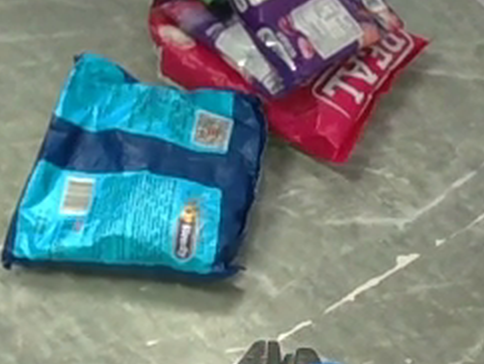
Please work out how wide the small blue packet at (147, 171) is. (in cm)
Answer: 16.3
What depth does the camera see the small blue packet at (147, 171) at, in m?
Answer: 0.600
